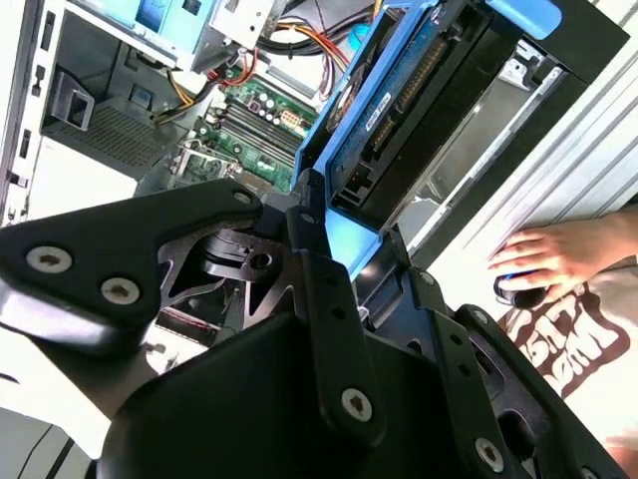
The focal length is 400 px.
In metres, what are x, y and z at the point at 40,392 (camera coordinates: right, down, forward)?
(-0.047, 0.026, 0.065)

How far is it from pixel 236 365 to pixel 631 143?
576mm

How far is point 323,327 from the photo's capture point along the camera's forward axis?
7.8cm

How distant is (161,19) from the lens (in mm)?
263

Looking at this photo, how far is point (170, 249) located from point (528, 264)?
52.0 centimetres

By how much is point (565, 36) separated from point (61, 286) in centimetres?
31.9

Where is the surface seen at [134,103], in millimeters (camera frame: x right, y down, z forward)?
(-210, -153, 447)

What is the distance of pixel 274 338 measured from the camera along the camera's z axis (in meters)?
0.08

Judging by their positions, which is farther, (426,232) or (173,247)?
(426,232)

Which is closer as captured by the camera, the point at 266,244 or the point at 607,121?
the point at 266,244

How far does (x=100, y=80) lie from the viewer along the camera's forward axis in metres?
0.41

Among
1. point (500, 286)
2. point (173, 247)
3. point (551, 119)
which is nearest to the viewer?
point (173, 247)

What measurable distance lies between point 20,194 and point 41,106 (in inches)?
3.38

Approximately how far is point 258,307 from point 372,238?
0.06 m

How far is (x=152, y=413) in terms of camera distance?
5.6cm

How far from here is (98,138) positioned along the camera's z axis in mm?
354

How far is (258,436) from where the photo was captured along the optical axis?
0.06 m

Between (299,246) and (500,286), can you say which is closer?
(299,246)

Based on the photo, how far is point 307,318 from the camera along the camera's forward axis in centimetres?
7.9

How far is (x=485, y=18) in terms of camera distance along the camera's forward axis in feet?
0.39

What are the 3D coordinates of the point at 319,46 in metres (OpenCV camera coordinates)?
(0.002, -0.180, 0.370)

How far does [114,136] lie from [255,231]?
33.0 centimetres

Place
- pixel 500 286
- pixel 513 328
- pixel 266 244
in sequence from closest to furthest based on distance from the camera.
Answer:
pixel 266 244 < pixel 500 286 < pixel 513 328
